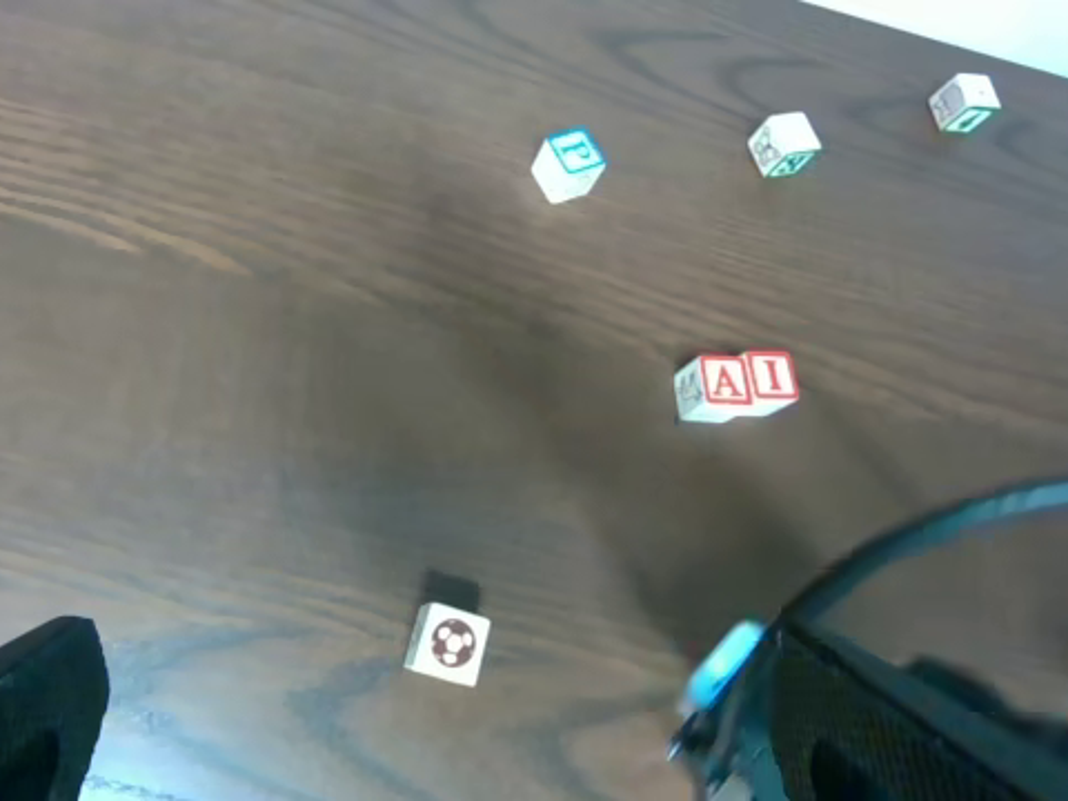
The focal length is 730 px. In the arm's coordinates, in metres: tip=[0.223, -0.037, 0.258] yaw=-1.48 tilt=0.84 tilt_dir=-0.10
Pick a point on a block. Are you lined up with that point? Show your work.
Block: at (570, 163)
Where the gripper would land, going straight down: (310, 669)
Gap right in the picture: about 0.135 m
Gap up in the picture: about 0.288 m
Picture right, in the arm's axes = (cos(yaw), sin(yaw)) = (cos(-1.48), sin(-1.48)) = (0.091, -0.996)
Picture up, in the arm's axes = (-sin(yaw), cos(yaw)) = (0.996, 0.091)
Move = gap right * picture right + gap up * picture up = 0.135 * (0.091, -0.996) + 0.288 * (0.996, 0.091) = (0.299, -0.108) m
Target = tip + move = (0.223, -0.037) + (0.299, -0.108) = (0.522, -0.145) m
Length of the move = sqrt(0.299^2 + (-0.108)^2) = 0.318 m
Lined up (within 0.02 m)? 0.318 >= 0.02, so no
